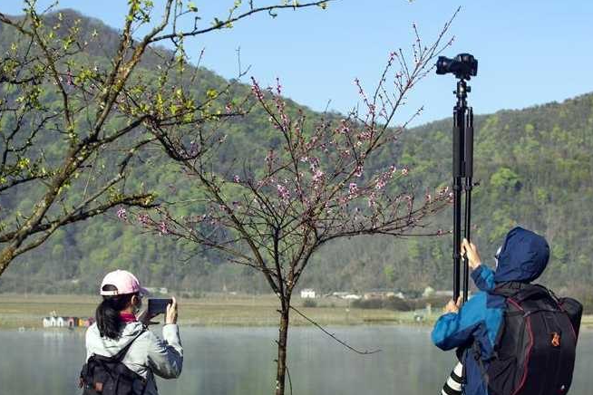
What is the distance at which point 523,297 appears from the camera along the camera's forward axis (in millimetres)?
4063

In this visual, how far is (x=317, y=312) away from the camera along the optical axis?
218 ft

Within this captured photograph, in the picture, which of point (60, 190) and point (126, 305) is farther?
point (60, 190)

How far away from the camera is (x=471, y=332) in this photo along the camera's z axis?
13.5 feet

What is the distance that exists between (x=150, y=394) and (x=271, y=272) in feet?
7.70

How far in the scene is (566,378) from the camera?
409cm

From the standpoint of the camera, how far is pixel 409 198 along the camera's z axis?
7332 mm

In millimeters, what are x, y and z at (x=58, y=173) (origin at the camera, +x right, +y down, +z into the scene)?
(-1107, -112, 5318)

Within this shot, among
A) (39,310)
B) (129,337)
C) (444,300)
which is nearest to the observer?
(129,337)

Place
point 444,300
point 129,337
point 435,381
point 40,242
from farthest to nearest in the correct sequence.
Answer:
point 444,300, point 435,381, point 40,242, point 129,337

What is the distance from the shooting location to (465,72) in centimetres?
495

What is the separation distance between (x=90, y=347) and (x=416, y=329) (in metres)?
52.2

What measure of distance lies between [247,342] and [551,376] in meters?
39.2

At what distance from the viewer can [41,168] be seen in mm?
6230

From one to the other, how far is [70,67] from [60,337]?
40957 millimetres

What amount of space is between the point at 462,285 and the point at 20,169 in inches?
97.8

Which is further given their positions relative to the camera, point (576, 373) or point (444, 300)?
point (444, 300)

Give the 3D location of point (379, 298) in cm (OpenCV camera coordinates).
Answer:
(562, 685, 7731)

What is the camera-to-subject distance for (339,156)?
705 centimetres

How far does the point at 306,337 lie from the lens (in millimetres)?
50201

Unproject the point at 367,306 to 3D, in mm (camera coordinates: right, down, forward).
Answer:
(4630, 7108, 74179)

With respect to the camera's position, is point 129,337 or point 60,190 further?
point 60,190

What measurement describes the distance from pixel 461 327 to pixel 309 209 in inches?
95.3
